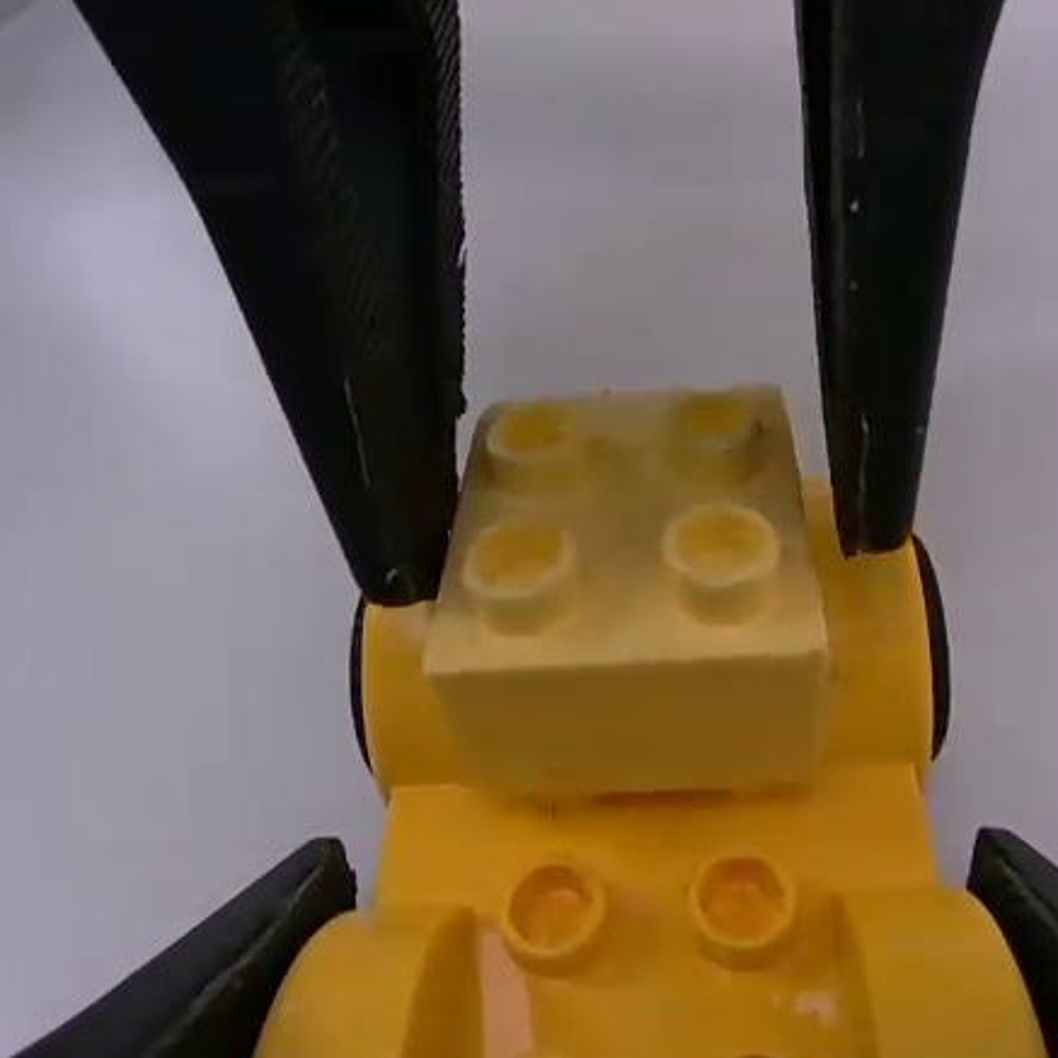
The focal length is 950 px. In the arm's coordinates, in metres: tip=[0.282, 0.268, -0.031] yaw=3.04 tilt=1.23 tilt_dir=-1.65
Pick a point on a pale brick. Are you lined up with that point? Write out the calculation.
Pale brick: at (625, 698)
Going straight down, the gripper lands at: (663, 889)
Offset right in the picture ~ -0.001 m
Offset up in the picture ~ 0.004 m
Picture right, in the arm's axes = (cos(yaw), sin(yaw)) = (cos(3.04), sin(3.04)) = (-0.995, 0.101)
Picture up, in the arm's axes = (-sin(yaw), cos(yaw)) = (-0.101, -0.995)
Move = offset right * picture right + offset up * picture up = -0.001 * (-0.995, 0.101) + 0.004 * (-0.101, -0.995) = (0.001, -0.004) m
Target = tip + move = (0.282, 0.268) + (0.001, -0.004) = (0.283, 0.264) m
Length of the move = sqrt(0.001**2 + (-0.004)**2) = 0.004 m
Lined up (within 0.02 m)? 0.004 < 0.02, so yes
